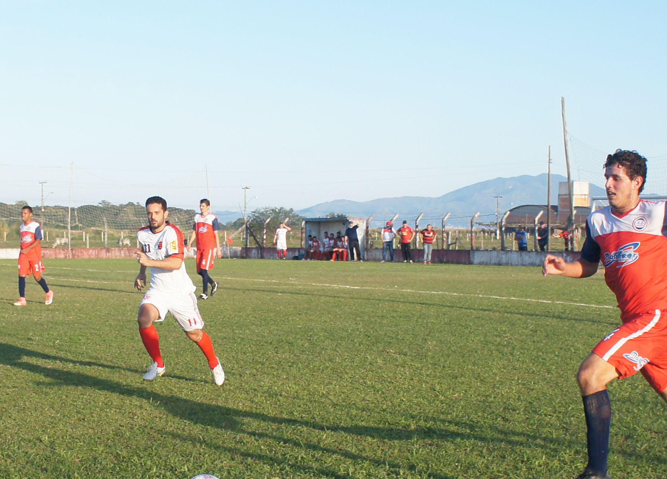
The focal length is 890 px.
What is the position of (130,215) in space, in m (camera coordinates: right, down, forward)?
(-14.12, -1.62, 62.36)

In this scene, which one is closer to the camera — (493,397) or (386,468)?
(386,468)

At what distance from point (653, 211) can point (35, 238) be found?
14224 millimetres

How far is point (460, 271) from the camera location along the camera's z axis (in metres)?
31.5

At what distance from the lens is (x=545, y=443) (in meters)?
6.08

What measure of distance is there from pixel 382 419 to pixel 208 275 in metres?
13.0

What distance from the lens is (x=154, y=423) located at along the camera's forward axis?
6953 millimetres

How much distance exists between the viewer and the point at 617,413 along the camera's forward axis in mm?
7115

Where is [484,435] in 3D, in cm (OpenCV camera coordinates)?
(109, 142, 636)

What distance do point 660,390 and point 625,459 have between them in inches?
23.4

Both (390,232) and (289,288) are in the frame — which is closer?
(289,288)

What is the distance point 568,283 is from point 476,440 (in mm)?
17218

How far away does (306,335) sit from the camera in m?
12.2

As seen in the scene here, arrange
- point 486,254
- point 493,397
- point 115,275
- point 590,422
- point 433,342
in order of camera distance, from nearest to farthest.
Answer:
1. point 590,422
2. point 493,397
3. point 433,342
4. point 115,275
5. point 486,254

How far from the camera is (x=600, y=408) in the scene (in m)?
5.03

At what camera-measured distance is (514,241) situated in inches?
1894

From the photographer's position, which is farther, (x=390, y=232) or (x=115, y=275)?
(x=390, y=232)

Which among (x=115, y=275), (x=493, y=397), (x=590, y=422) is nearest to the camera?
(x=590, y=422)

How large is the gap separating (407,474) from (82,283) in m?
20.6

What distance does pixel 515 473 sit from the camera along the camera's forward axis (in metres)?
5.35

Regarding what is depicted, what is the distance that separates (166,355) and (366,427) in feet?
14.6

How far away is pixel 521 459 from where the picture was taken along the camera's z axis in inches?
224

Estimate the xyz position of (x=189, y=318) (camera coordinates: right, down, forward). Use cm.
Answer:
(-144, 80, 890)
